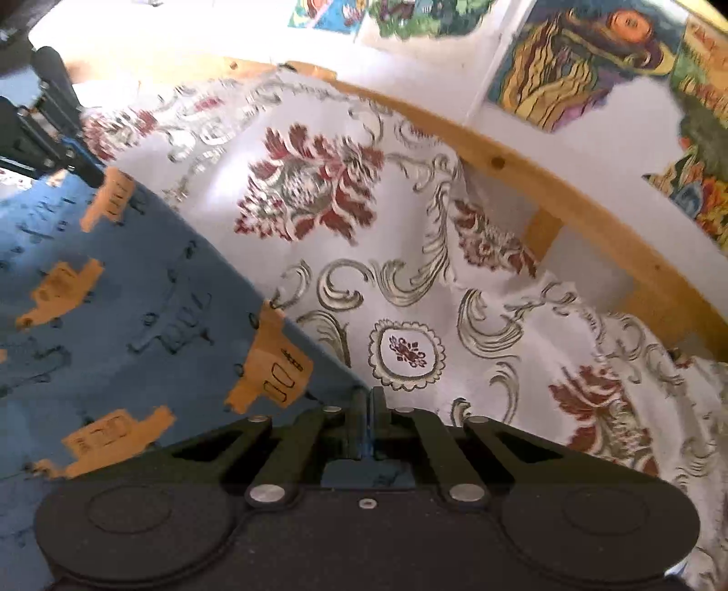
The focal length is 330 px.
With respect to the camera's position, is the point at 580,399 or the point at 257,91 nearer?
the point at 580,399

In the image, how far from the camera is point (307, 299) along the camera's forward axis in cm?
26.9

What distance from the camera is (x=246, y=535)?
0.043 metres

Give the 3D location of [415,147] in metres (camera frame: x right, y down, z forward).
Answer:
(0.060, -0.213, 0.400)

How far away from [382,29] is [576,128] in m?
0.425

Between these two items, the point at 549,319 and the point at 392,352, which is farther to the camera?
the point at 549,319

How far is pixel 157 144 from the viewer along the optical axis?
28.6 centimetres

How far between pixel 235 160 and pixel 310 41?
558mm

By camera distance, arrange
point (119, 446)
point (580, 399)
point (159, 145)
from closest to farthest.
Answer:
point (119, 446)
point (580, 399)
point (159, 145)

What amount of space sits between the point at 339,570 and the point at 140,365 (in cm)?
22.2

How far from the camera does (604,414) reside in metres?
0.221

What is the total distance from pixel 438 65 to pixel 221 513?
673 mm

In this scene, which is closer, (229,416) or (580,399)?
(229,416)

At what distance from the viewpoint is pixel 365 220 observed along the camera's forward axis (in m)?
0.334

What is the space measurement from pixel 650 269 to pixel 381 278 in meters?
0.405

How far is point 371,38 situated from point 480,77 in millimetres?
253

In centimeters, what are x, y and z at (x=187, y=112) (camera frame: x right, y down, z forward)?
(-22.5, -24.9, 32.3)

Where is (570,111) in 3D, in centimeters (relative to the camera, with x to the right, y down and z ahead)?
(32.4, -32.5, 40.3)

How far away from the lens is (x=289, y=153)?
33.4cm

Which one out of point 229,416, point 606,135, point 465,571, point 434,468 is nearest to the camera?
point 465,571

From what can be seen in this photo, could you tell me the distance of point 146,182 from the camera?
0.268 metres

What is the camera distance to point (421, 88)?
0.523 m

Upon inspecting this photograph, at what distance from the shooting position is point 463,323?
0.919 feet
